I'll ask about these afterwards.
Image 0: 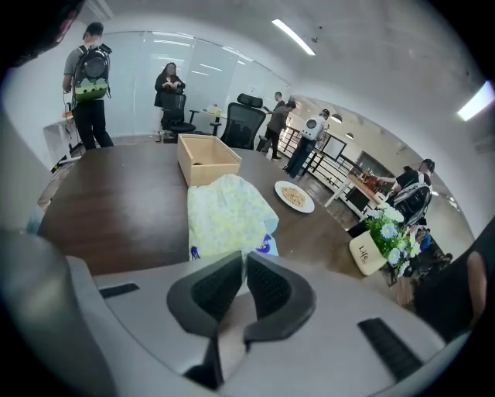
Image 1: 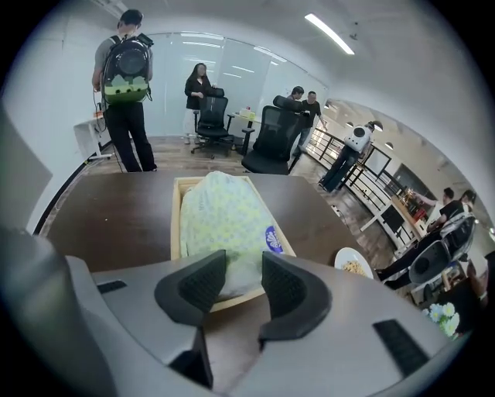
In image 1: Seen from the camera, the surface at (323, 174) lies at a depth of two thousand seven hundred seventy-one millimetres.
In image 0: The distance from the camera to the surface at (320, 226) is three hundred eleven millimetres.
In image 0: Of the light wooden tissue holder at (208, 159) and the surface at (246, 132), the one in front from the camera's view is the light wooden tissue holder at (208, 159).
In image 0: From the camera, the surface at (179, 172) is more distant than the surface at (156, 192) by seventy-four millimetres.
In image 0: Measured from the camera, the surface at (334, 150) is two thousand sixty-one millimetres away.
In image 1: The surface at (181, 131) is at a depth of two thousand four hundred thirty millimetres.
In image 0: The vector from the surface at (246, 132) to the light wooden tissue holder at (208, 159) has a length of one thousand three hundred fourteen millimetres.
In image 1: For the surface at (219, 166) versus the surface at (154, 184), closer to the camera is the surface at (154, 184).
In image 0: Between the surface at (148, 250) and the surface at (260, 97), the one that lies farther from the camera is the surface at (260, 97).
